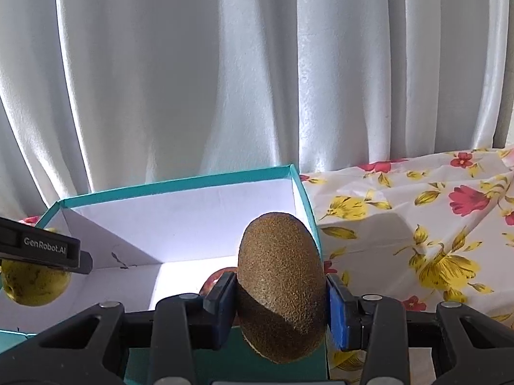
What's the length of the vector from the brown fuzzy kiwi at (280,284) to the floral cloth at (491,236)?
Answer: 381 mm
I'm curious how wide the brown fuzzy kiwi is.
Answer: 31 mm
